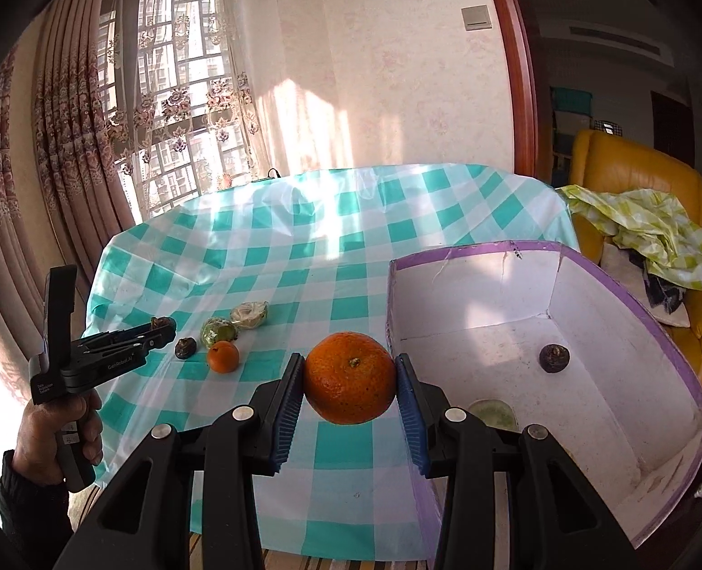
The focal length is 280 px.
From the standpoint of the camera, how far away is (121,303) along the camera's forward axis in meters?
0.43

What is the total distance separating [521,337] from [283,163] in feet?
3.98

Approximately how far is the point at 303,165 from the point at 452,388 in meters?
1.06

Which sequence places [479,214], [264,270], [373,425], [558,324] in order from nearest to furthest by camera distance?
[373,425] → [558,324] → [479,214] → [264,270]

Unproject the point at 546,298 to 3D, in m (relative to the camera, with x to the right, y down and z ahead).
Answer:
(0.275, 0.017, 0.323)

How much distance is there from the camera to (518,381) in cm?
26.0

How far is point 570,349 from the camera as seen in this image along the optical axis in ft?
0.90

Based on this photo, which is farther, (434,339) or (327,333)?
(327,333)

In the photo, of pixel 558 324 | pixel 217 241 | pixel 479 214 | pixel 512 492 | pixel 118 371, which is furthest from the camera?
pixel 217 241

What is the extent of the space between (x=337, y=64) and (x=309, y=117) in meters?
0.30

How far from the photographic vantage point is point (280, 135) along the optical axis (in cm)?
110.0

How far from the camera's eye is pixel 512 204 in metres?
0.40

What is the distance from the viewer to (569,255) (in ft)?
0.89

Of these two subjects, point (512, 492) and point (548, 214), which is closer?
point (512, 492)

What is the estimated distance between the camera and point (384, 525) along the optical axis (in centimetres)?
16.3

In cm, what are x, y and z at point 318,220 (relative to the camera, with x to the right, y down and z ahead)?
(-7.9, -15.5, 66.0)

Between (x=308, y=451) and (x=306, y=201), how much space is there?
1.853 ft

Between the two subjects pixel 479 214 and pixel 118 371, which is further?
pixel 479 214

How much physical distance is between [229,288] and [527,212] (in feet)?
1.87

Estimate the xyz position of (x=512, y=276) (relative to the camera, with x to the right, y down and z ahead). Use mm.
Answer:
(209, -13, 318)

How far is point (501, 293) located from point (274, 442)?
34.4 cm

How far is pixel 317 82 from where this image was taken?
3.125 feet

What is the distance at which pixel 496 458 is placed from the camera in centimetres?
5.9
